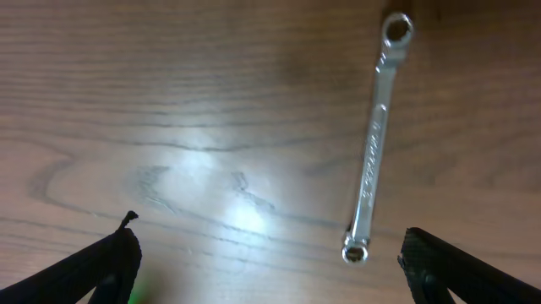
Input: Determine how far the end effector tips are from the wrench near (397,30). A rough figure will do. Say it as you would aloud.
Output: Twelve centimetres
